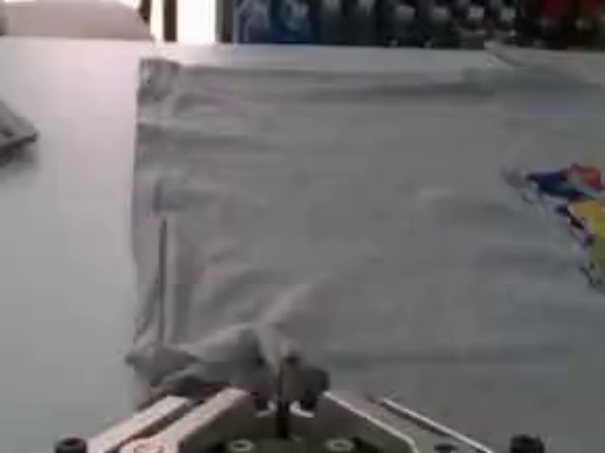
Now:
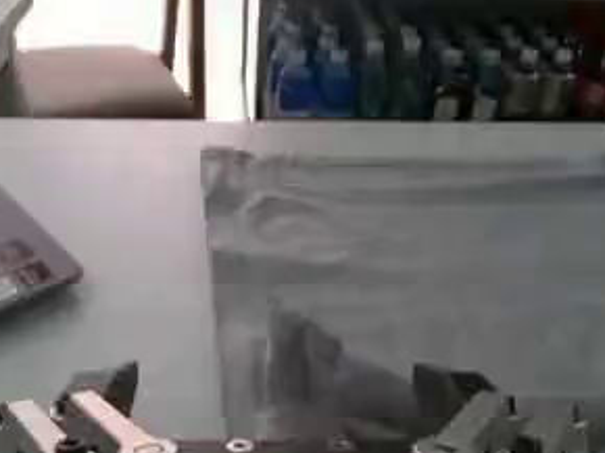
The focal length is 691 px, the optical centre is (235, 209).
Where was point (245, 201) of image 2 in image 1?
[169, 95]
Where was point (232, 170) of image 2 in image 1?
[163, 73]
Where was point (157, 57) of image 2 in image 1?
[135, 10]
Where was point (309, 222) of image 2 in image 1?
[219, 111]
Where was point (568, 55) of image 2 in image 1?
[511, 13]
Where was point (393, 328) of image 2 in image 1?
[266, 177]
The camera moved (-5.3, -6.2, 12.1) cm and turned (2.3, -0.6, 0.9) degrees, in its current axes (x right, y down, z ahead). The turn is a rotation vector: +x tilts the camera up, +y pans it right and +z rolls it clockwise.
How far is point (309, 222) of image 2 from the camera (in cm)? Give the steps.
Match in image 1: (219, 111)
Lens distortion: small
Without the rotation = (219, 111) rotated by (-2.3, 0.6, -0.9) degrees = (225, 139)
Shift in x = 225 - 309 = -84 px
Pixels from centre = 225 - 235 = -10 px
Depth = (focal length * move right - pixels from centre * move ahead) / shift = (691 * (-5.3) - (-10) * 12.1) / (-84) = (-3662.3 - (-121)) / (-84) = -3541.3 / (-84) = 42.2 cm
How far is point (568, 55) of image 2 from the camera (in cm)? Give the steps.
Match in image 1: (511, 13)
Lens distortion: small
Without the rotation = (511, 13) rotated by (-2.3, 0.6, -0.9) degrees = (514, 38)
Shift in x = 514 - 568 = -54 px
Pixels from centre = 514 - 235 = 279 px
Depth = (focal length * move right - pixels from centre * move ahead) / shift = (691 * (-5.3) - 279 * 12.1) / (-54) = (-3662.3 - 3375.9) / (-54) = -7038.2 / (-54) = 130.3 cm
